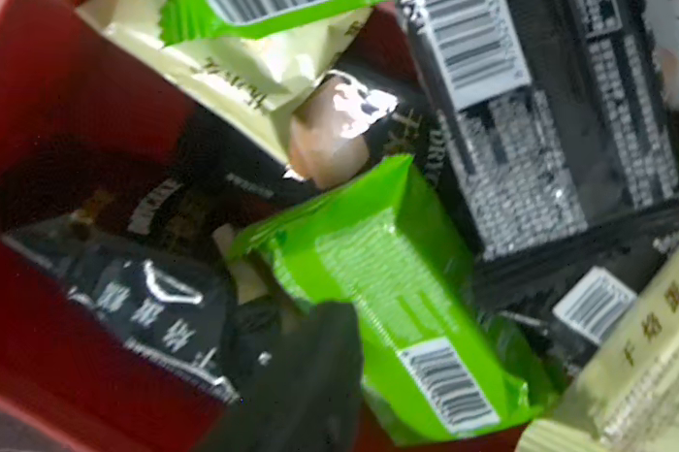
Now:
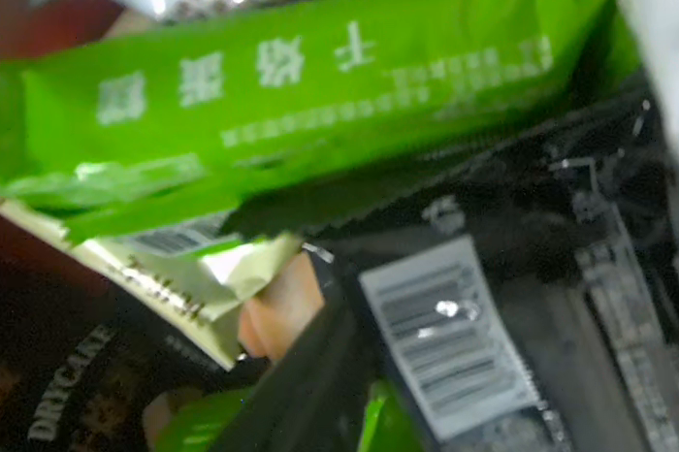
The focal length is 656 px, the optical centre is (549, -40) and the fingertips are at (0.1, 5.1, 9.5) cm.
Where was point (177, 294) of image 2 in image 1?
[244, 88]
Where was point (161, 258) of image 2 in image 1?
[234, 41]
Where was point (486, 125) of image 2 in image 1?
out of view
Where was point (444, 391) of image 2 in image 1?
[462, 67]
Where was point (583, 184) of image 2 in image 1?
out of view
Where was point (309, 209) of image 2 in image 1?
out of view
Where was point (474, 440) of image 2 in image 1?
[481, 112]
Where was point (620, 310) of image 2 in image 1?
[592, 7]
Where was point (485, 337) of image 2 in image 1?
[495, 20]
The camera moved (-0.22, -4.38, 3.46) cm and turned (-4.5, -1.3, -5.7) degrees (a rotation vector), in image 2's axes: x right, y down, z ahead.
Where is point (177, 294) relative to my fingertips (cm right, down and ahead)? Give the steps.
In image 1: (244, 88)
Lens distortion: small
Without the rotation = (244, 88) rotated by (4.5, 1.3, 5.7) degrees = (257, 5)
Parallax in y = 5 − 294 = -289 px
Pixels from centre = 5 − (-40) = 45 px
Depth = (focal length × move down − pixels from centre × move ahead) / parallax = (656 × (-4.38) − 45 × 3.46) / (-289) = (-2873.28 − 155.7) / (-289) = -3028.98 / (-289) = 10.5 cm
Right of the camera ≈ -6.0 cm
Down from the camera ≈ 5.0 cm
Offset = (right, down, depth) − fingertips = (-6.0, 5.0, 10.5) − (0.1, 5.1, 9.5) = (-6.1, -0.1, 1.0) cm
Is that point where the fingertips would close? no
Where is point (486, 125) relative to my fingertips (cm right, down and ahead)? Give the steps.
In image 1: out of view, so can't triangulate
Depth ≈ 7.8 cm
Right of the camera ≈ -0.7 cm
Down from the camera ≈ 1.8 cm
Offset = (right, down, depth) − fingertips = (-0.7, 1.8, 7.8) − (0.1, 5.1, 9.5) = (-0.8, -3.3, -1.7) cm
Is that point where the fingertips would close? no
